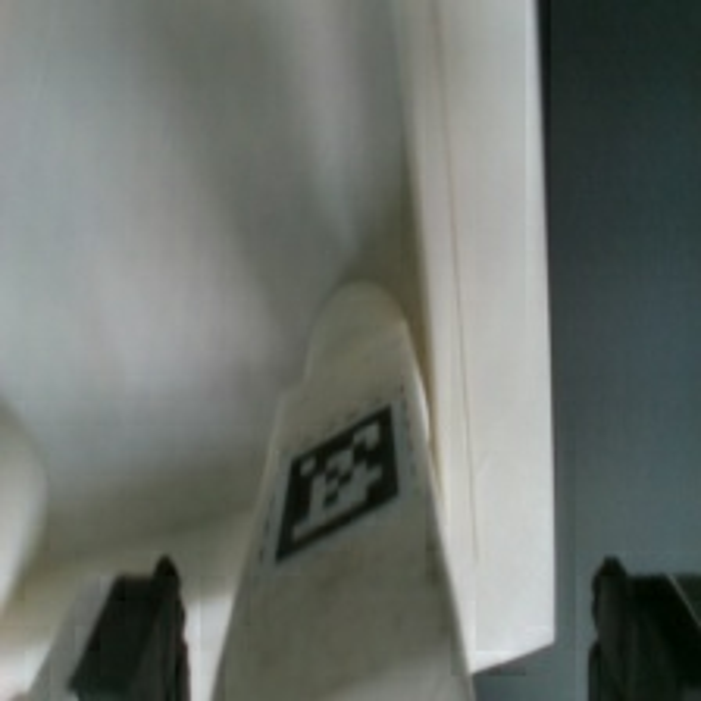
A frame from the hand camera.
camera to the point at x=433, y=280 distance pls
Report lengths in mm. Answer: Approximately 116 millimeters.
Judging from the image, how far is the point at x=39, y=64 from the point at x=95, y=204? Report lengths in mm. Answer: That's roughly 24 millimeters.
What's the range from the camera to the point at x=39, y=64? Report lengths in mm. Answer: 130 millimeters or so.
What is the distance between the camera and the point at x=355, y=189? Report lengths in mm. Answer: Looks like 139 millimeters.
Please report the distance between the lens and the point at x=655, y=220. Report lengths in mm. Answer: About 146 millimeters.
